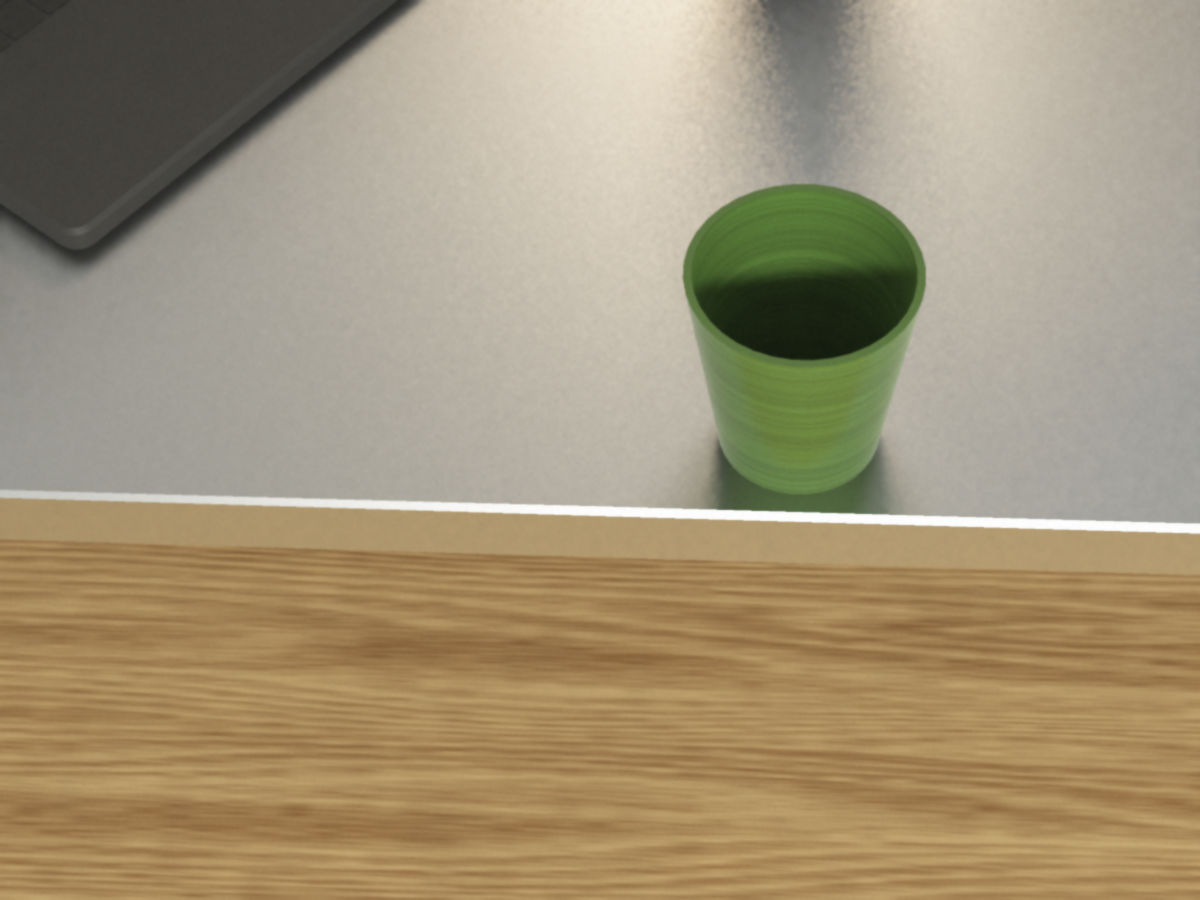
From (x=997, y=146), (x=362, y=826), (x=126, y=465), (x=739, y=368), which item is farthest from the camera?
(x=362, y=826)

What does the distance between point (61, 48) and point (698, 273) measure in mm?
320

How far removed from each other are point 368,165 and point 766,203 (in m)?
0.201

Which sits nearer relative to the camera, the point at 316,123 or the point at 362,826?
the point at 316,123

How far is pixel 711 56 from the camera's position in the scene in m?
1.319

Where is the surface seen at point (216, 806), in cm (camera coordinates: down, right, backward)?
(23.3, -25.1, -212.9)

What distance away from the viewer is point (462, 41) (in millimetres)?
1328

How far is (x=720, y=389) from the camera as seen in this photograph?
1144 mm

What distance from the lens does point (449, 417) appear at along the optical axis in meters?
1.207

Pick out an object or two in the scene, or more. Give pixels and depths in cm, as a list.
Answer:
- cup (802, 306): 119.1 cm

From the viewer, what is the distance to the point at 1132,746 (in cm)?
214.0

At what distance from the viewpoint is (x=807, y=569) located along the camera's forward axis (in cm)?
223.5

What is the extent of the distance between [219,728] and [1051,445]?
1078 mm

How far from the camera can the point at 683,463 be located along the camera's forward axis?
1191 millimetres

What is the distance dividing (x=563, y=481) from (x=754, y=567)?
3.475 ft

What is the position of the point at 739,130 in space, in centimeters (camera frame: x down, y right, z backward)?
(-12.7, 5.5, -129.3)

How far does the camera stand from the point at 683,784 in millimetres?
2131

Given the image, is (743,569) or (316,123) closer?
(316,123)
